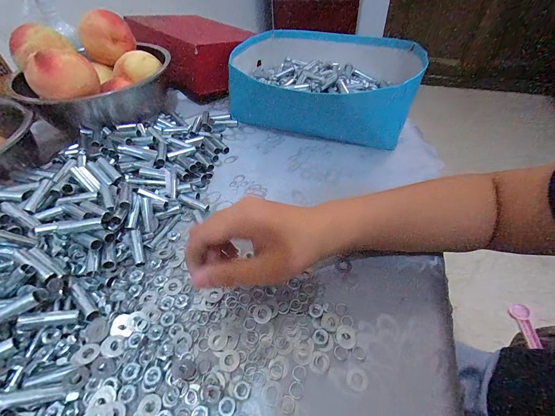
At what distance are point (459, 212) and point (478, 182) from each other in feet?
0.132

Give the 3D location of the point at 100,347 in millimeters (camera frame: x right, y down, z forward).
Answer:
(-144, 113, 229)

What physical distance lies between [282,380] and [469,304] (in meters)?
1.067

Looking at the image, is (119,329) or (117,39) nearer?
(119,329)

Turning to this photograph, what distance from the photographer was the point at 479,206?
11.04 inches

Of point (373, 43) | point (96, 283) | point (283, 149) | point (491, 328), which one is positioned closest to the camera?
point (96, 283)

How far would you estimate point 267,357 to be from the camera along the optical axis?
0.230 metres

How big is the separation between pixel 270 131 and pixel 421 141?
0.251 meters

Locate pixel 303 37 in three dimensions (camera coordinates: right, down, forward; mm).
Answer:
(52, -333, 544)

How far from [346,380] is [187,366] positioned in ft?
0.416

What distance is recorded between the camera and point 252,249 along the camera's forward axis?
20.8 cm

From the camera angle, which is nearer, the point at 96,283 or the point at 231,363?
the point at 231,363

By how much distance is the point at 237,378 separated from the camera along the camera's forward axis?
0.720 ft

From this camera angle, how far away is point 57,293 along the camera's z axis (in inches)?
10.01

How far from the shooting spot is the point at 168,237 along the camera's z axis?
0.316 metres

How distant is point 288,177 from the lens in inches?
15.35

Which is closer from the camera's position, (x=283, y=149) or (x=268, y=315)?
(x=268, y=315)

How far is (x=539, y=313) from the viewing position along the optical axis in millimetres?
969

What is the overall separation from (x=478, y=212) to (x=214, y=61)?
49.3 cm

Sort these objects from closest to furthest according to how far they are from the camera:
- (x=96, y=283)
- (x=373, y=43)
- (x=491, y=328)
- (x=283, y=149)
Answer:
1. (x=96, y=283)
2. (x=283, y=149)
3. (x=373, y=43)
4. (x=491, y=328)

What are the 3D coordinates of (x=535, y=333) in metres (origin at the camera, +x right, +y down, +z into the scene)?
(0.473, 0.231, 0.508)

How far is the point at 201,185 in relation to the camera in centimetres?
36.5

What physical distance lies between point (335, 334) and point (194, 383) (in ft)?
0.390
